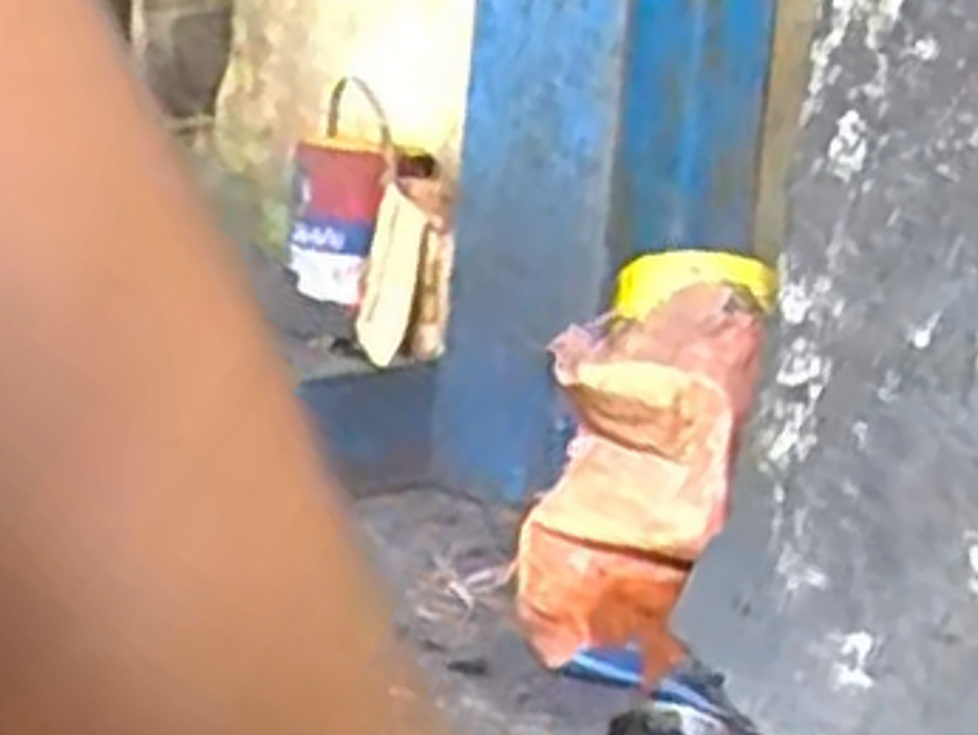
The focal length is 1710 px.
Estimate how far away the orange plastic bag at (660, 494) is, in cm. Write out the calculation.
Opposite edges: (699, 249), (607, 675)
Real size ≈ 32.6 cm
Size in the image = √((699 - 607)² + (675 - 249)²) = 436 px
Distance from the camera = focal length · real size / size in the image = 1710 · 32.6 / 436 = 127.9 cm
